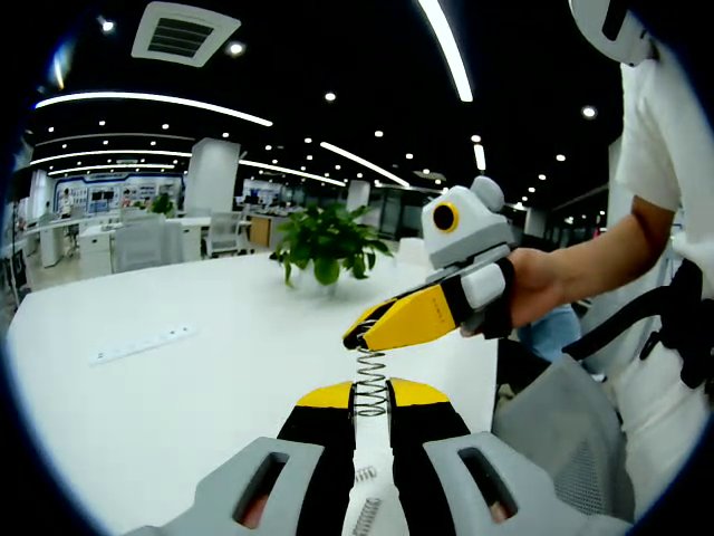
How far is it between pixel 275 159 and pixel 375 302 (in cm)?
615.4

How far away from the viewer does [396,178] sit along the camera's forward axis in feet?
18.543

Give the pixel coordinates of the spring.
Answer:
[369, 385]

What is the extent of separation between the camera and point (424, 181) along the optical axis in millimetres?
5743

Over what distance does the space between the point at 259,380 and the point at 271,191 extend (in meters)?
6.437

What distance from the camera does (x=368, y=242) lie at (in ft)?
2.302

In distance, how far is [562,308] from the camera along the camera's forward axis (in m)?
0.803

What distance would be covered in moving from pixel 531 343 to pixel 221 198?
5909 millimetres

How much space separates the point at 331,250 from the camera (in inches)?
26.09

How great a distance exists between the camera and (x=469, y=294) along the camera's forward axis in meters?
0.130

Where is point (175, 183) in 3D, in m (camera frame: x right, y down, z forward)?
(-4.696, -2.214, 4.137)

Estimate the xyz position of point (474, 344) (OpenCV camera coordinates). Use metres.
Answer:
(0.290, 0.189, 0.561)

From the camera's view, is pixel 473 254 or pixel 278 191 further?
pixel 278 191

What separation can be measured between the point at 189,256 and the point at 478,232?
2.805m

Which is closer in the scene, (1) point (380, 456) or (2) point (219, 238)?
(1) point (380, 456)

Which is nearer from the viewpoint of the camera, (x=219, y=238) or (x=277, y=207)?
(x=219, y=238)

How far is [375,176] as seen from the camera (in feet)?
18.829

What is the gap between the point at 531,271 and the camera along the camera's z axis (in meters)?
0.175
